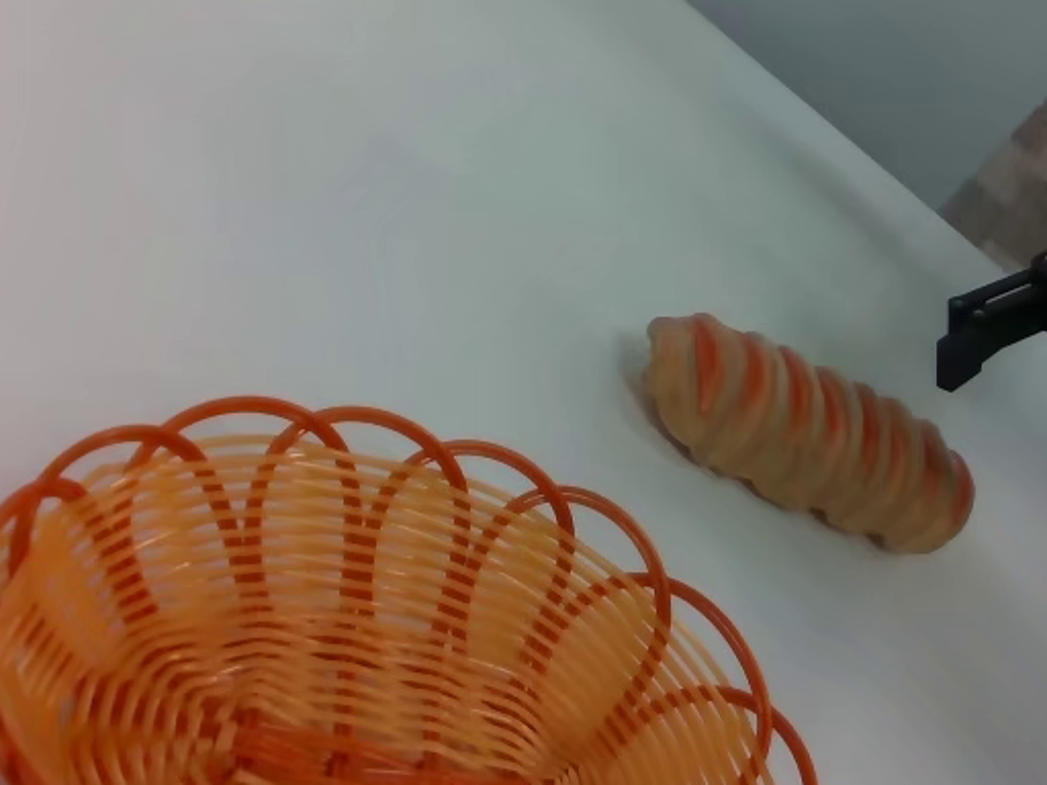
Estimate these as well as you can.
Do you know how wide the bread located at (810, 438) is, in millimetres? 52 mm
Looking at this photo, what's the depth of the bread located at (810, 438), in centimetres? 41.5 cm
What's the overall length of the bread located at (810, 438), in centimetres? 12.9 cm
